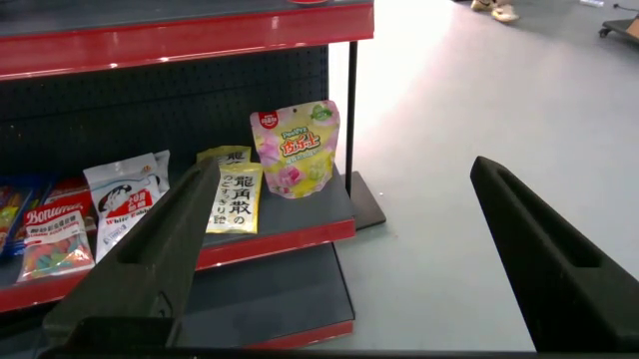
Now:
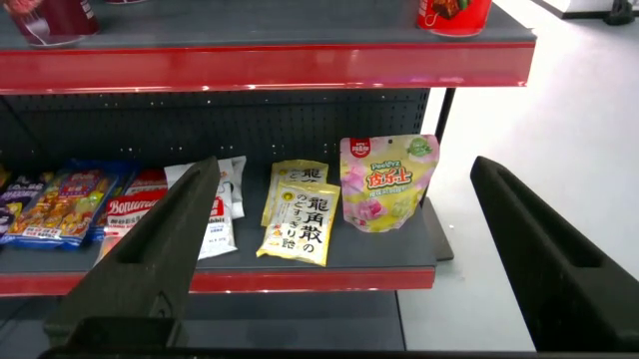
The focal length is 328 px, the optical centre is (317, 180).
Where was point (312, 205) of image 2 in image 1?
[238, 183]
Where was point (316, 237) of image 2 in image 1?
[244, 210]
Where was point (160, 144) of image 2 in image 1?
[75, 150]
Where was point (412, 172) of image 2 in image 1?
[319, 135]
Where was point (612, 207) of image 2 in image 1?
[508, 155]
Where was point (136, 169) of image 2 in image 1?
[52, 179]
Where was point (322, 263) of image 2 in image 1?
[254, 231]
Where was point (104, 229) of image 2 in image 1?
[24, 242]
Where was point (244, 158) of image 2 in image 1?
[167, 152]
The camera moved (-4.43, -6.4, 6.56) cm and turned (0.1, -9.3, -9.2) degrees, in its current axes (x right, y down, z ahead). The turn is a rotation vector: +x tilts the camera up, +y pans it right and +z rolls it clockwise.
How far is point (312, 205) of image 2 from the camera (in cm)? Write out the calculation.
Same point in image 1: (238, 183)
Lens distortion: small
Corrected for the turn = (238, 183) rotated by (-0.1, 9.3, 9.2) degrees = (293, 175)
Parallax in y = 175 - 205 = -30 px
Pixels from centre = 175 - 180 = -5 px
Depth = (focal length * move down - pixels from centre * move ahead) / parallax = (328 * (-6.4) - (-5) * 6.56) / (-30) = (-2099.2 - (-32.8)) / (-30) = -2066.4 / (-30) = 68.9 cm
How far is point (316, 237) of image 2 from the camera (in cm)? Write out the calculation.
Same point in image 1: (244, 210)
Lens distortion: small
Corrected for the turn = (244, 210) rotated by (-0.1, 9.3, 9.2) degrees = (294, 202)
Parallax in y = 202 - 237 = -35 px
Pixels from centre = 202 - 180 = 22 px
Depth = (focal length * move down - pixels from centre * move ahead) / parallax = (328 * (-6.4) - 22 * 6.56) / (-35) = (-2099.2 - 144.32) / (-35) = -2243.52 / (-35) = 64.1 cm
